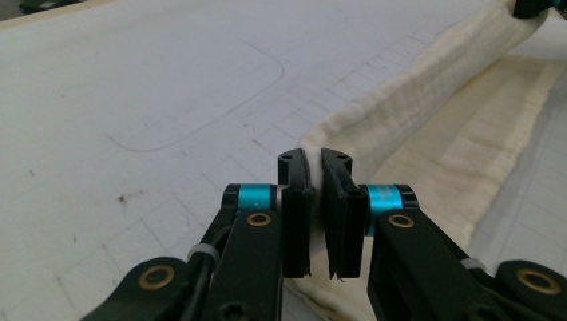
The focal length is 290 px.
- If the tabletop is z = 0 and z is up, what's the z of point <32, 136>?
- about 0 mm
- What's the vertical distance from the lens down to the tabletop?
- about 134 mm
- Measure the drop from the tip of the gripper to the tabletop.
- about 44 mm
